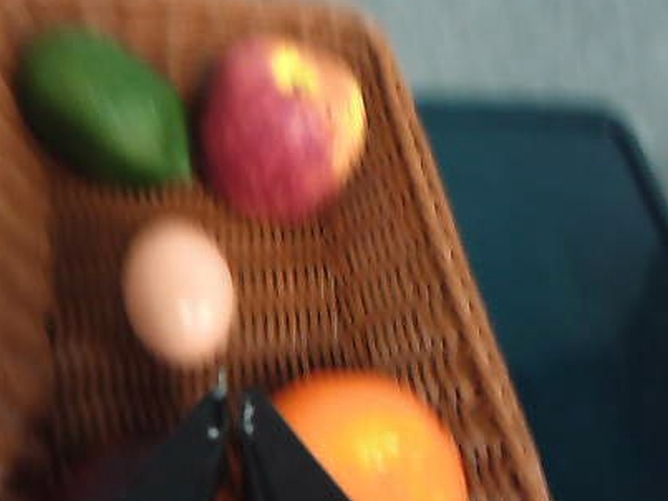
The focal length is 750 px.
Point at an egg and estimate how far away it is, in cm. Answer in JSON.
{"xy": [179, 299], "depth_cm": 27.3}
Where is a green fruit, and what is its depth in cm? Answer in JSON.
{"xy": [103, 111], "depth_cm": 29.8}
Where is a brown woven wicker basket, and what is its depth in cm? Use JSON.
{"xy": [368, 286], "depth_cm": 32.6}
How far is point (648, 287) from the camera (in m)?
0.398
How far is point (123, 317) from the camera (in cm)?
30.4
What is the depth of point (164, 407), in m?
0.293
